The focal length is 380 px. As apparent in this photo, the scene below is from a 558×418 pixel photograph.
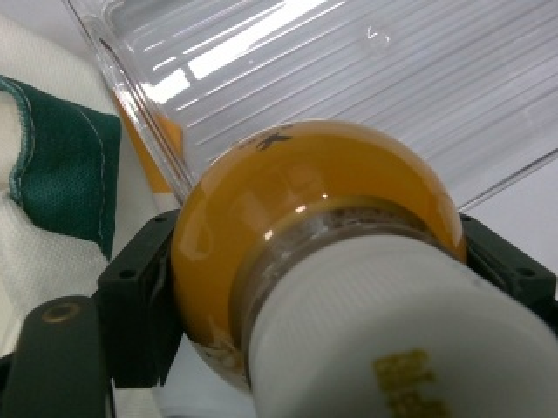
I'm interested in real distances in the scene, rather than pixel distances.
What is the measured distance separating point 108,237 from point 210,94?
0.359 ft

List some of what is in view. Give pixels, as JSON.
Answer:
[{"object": "orange light bulb", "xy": [313, 209]}]

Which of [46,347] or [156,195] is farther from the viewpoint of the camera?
[156,195]

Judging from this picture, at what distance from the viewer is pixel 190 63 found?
0.193 m

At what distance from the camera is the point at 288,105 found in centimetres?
20.4

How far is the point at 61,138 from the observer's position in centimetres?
9.5

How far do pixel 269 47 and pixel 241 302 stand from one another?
164 millimetres

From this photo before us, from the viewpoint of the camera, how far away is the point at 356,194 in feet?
0.241

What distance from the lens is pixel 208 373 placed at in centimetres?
22.2

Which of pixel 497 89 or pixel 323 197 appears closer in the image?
pixel 323 197

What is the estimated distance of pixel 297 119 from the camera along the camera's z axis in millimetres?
206

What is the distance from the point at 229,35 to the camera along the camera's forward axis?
0.194 metres

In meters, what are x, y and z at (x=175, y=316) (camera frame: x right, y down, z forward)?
(-0.024, 0.025, 0.086)

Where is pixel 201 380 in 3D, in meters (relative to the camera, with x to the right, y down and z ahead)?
(-0.046, 0.102, 0.222)

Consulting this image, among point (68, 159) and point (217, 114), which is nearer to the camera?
point (68, 159)

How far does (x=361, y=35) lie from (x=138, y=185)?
141 millimetres

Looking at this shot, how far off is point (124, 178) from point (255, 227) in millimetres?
106

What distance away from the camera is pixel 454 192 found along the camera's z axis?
23.1 cm
